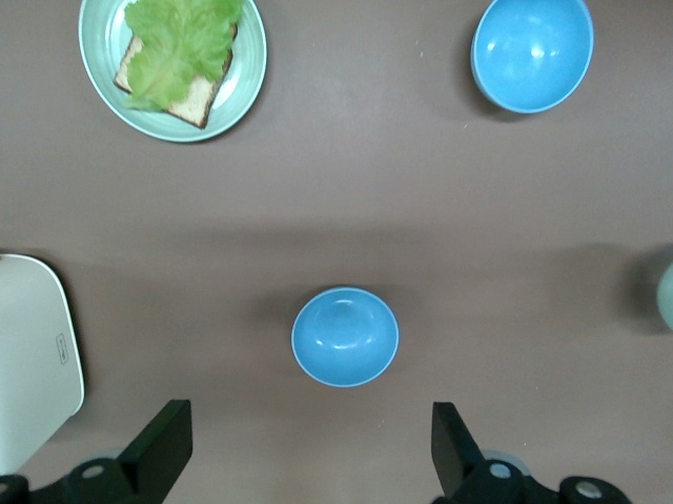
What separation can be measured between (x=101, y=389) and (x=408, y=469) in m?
0.471

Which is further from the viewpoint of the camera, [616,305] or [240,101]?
[616,305]

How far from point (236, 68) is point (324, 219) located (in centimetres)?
20.8

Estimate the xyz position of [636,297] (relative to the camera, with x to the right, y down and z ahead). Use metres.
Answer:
(0.428, 0.059, 0.582)

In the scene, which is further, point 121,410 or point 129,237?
point 121,410

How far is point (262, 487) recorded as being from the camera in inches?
24.62

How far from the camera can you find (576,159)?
528mm

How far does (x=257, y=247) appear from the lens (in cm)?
53.4

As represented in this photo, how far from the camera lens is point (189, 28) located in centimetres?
43.8

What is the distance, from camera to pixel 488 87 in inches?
19.23

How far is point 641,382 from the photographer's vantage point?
617mm

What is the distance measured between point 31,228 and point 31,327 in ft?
0.445

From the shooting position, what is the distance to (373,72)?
1.607ft

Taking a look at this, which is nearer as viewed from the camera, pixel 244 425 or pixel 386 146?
pixel 386 146

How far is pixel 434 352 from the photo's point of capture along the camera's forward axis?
58.5cm

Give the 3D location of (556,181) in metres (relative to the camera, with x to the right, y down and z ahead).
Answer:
(0.286, -0.100, 0.534)

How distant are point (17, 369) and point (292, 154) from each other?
38.0 cm

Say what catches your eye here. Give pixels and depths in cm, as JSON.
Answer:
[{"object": "white board", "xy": [38, 363], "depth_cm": 46.0}]
